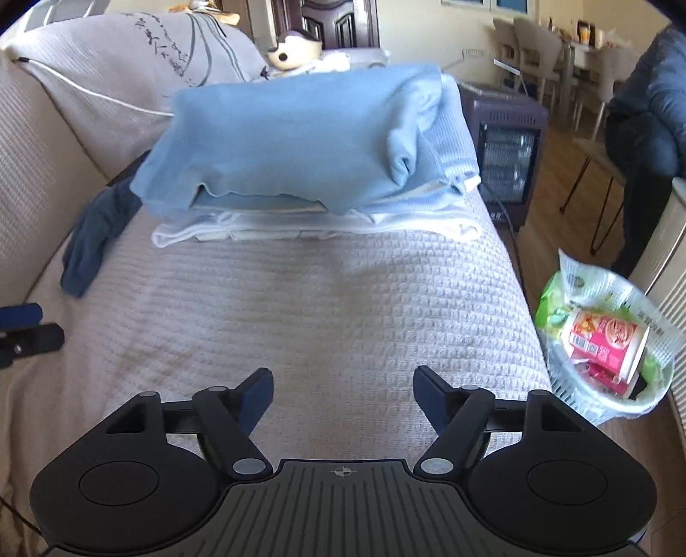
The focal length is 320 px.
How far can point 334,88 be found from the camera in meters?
0.26

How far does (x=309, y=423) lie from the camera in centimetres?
18.5

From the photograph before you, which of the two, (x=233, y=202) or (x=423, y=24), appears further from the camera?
(x=423, y=24)

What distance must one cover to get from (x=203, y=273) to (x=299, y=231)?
0.10 m

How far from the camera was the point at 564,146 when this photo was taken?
1.43 meters

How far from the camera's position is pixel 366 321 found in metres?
0.23

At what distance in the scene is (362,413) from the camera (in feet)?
0.60

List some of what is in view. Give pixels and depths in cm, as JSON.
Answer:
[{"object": "sofa cover", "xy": [300, 309], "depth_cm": 23.9}, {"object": "folded blue garment", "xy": [292, 137], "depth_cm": 25.2}]

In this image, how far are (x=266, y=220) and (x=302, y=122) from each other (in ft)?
0.31

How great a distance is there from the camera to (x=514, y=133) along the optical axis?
65.7 centimetres

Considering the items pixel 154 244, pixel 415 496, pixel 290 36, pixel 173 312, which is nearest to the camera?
pixel 415 496

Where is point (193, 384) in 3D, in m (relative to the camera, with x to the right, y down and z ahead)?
(-0.112, 0.065, 0.211)

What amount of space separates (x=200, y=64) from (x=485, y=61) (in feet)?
9.24

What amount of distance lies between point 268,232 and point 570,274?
0.38 metres

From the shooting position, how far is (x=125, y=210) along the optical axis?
1.185 ft

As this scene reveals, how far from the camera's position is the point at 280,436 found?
182mm

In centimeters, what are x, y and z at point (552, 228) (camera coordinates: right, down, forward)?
(70.6, -22.9, 91.0)

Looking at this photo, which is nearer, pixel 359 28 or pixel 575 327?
pixel 575 327
